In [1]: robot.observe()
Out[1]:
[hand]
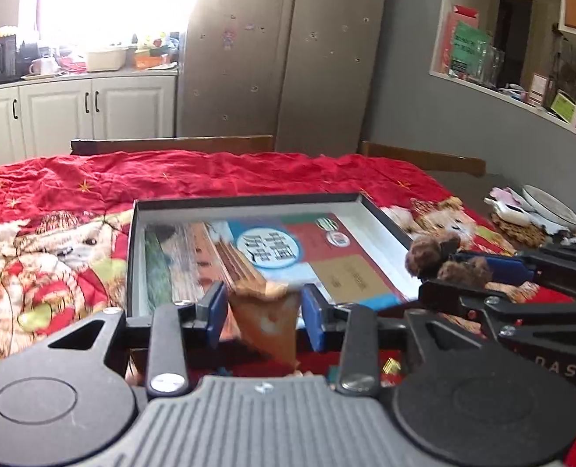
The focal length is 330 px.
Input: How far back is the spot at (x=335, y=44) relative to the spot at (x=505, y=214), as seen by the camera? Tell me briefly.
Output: Just about 0.73 m.
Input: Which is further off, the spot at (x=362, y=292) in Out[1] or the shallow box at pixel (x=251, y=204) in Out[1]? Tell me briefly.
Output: The shallow box at pixel (x=251, y=204) in Out[1] is more distant.
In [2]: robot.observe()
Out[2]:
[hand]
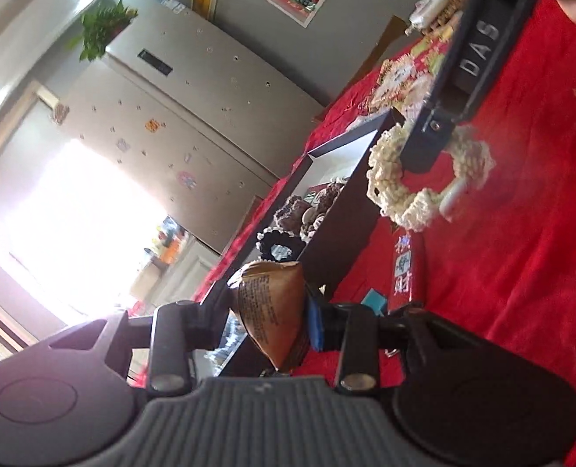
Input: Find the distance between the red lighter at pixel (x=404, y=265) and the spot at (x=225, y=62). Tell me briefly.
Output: Just about 1.57 m.
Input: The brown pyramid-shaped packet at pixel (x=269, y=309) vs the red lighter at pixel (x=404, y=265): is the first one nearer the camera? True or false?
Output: True
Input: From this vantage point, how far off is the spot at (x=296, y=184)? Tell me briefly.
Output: Its depth is about 0.47 m.
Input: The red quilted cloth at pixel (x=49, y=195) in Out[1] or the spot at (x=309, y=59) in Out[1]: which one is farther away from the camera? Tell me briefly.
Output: The spot at (x=309, y=59) in Out[1] is the more distant one.
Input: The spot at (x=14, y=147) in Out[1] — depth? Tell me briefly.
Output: The camera is 1.31 m from the spot at (x=14, y=147) in Out[1].
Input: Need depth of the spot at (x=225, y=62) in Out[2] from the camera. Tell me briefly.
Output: 1.44 m, roughly.
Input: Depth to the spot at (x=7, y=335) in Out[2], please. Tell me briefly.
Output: About 1.61 m.
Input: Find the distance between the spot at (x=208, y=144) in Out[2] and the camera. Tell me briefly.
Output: Its depth is about 1.43 m.
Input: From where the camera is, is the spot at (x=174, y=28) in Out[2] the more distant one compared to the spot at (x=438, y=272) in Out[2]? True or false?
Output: True
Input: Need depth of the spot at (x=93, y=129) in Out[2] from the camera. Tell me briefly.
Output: Close to 1.26 m.
